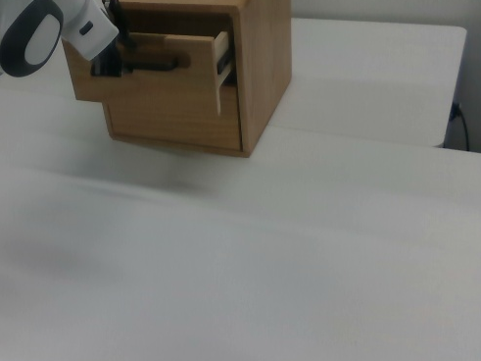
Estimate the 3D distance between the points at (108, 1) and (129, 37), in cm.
8.1
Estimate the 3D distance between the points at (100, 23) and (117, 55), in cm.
14.5
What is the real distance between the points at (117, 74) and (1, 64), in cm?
26.2
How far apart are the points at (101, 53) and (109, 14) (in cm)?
6.6
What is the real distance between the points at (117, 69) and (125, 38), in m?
0.07
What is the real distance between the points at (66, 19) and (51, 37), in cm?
5.7
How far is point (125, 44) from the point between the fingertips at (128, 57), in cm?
2.4
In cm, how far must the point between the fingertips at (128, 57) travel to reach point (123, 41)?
3.0
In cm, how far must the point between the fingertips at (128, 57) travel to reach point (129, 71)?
3.0
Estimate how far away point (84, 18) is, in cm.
85.0
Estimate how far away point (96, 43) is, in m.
0.85
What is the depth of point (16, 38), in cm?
75.9
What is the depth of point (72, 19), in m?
0.84
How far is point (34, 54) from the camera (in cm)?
78.6
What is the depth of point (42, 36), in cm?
78.3
